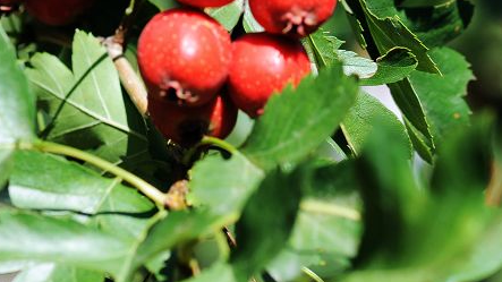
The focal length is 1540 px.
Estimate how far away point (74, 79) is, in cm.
19.3
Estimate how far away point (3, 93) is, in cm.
17.5
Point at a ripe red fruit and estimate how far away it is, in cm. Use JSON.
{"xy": [184, 57], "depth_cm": 17.3}
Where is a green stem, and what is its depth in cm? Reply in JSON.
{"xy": [104, 168], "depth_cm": 17.8}
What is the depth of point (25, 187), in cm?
17.5
